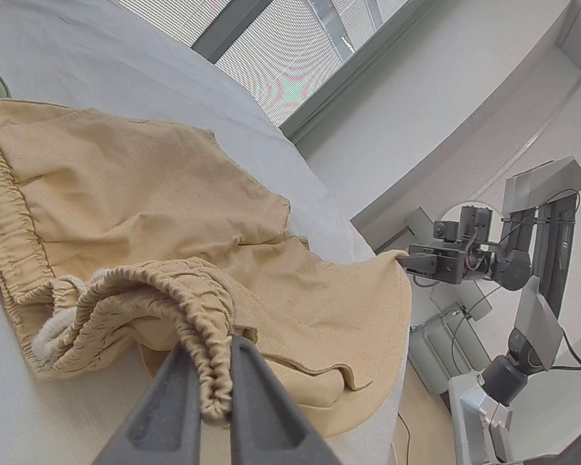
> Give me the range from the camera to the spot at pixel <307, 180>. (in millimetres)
Maybe 1066 mm.
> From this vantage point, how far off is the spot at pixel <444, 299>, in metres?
Its depth is about 2.582 m.
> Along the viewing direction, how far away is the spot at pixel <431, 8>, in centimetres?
Roughly 180.1 cm from the viewpoint.
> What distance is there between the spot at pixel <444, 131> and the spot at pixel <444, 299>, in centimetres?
Best guess: 146.4 cm.
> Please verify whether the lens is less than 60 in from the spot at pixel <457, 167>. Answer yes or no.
No.
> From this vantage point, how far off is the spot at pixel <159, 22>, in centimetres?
The depth is 102.3 cm.
